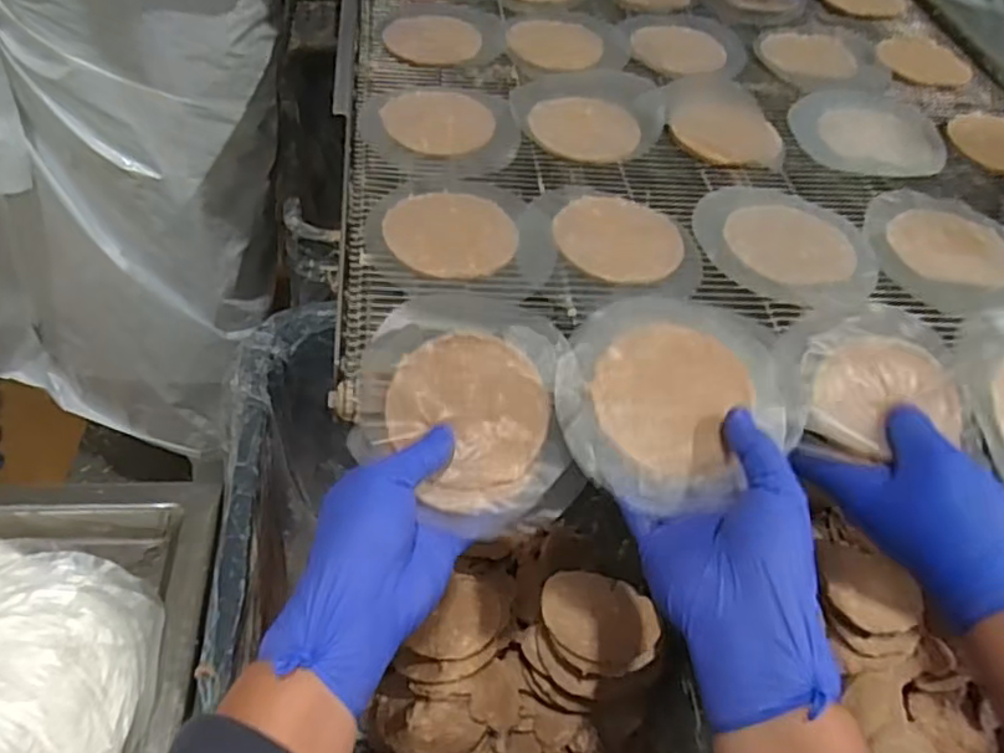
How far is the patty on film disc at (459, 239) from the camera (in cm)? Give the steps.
Edge pixels: (363, 227), (555, 248)
Actual span ≈ 12.7 cm
Span in the image = √((555 − 363)² + (248 − 227)²) = 193 px
Focal length ≈ 720 px
Depth = focal length × actual span ÷ span in the image = 720 × 12.7 ÷ 193 = 47.4 cm
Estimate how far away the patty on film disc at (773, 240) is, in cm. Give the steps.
Edge pixels: (693, 211), (875, 285)
Actual span ≈ 13.6 cm
Span in the image = √((875 − 693)² + (285 − 211)²) = 196 px
Depth = focal length × actual span ÷ span in the image = 720 × 13.6 ÷ 196 = 50.0 cm
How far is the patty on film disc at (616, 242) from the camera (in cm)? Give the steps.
Edge pixels: (551, 276), (702, 275)
Actual span ≈ 10.1 cm
Span in the image = √((702 − 551)² + (276 − 275)²) = 151 px
Depth = focal length × actual span ÷ span in the image = 720 × 10.1 ÷ 151 = 48.2 cm
